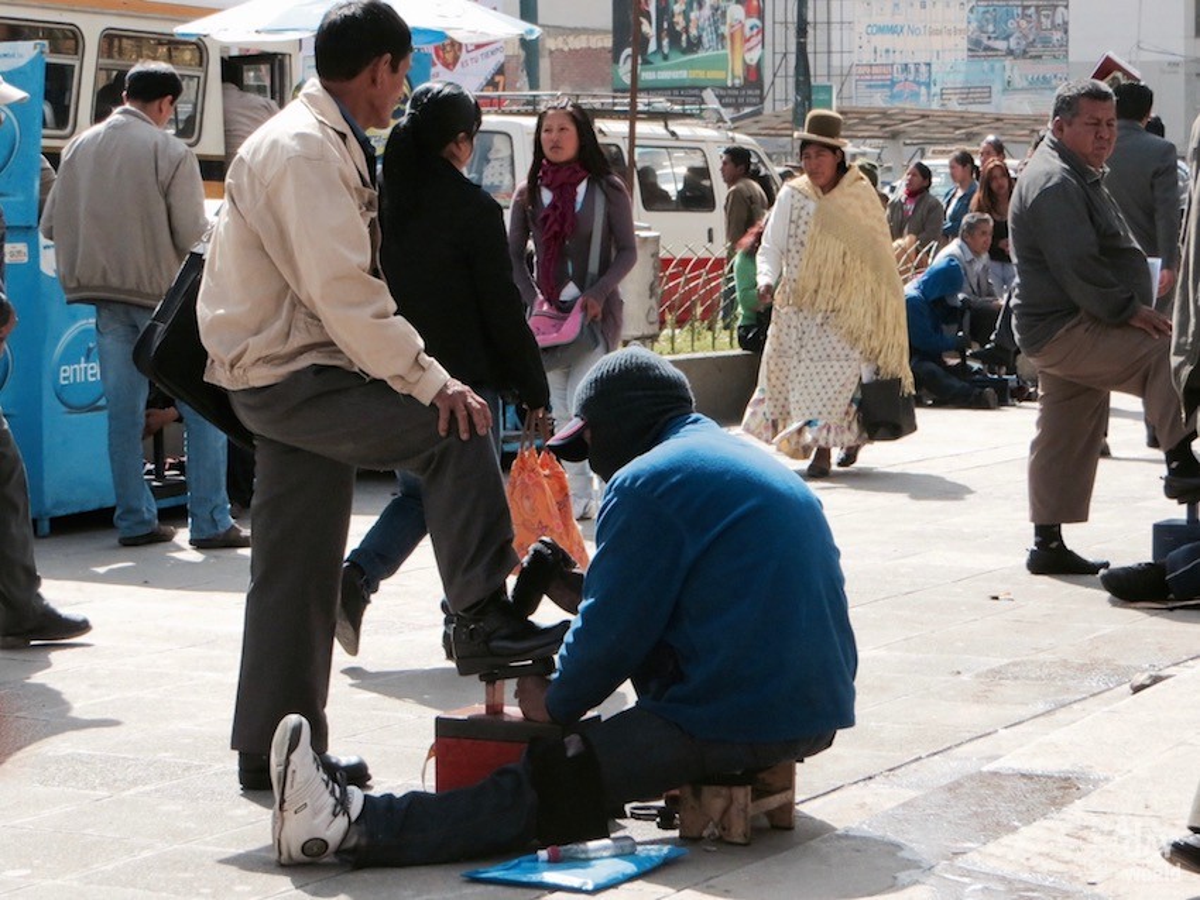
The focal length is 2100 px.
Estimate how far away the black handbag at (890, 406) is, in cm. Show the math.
Edge pixels: (887, 378), (887, 441)
Actual size ≈ 32.4 cm
Size in pixels = 441 - 378 = 63 px
Depth = focal length × actual size / size in pixels = 2100 × 32.4 / 63 = 1080.0 cm
